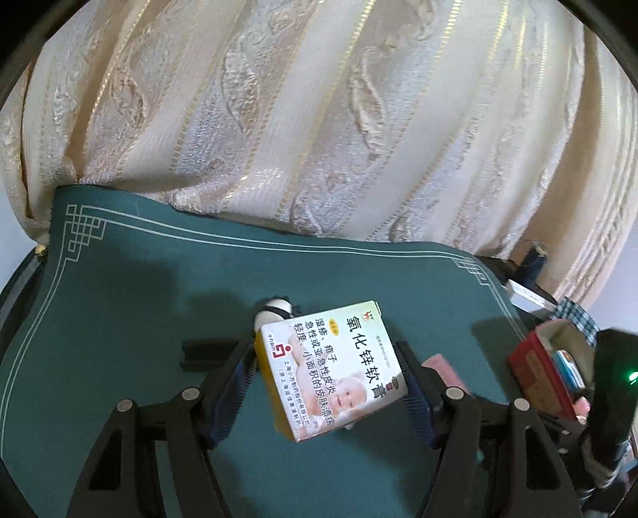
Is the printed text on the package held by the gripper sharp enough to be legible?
Yes, the larger printed characters on the package are clear and legible.

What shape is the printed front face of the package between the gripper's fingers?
The printed front face is rectangular.

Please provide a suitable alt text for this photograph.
A black robotic gripper holds a small medicine box with a baby pictured on it above a dark green surface, with a pale patterned curtain behind.

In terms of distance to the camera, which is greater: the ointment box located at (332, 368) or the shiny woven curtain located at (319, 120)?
the shiny woven curtain

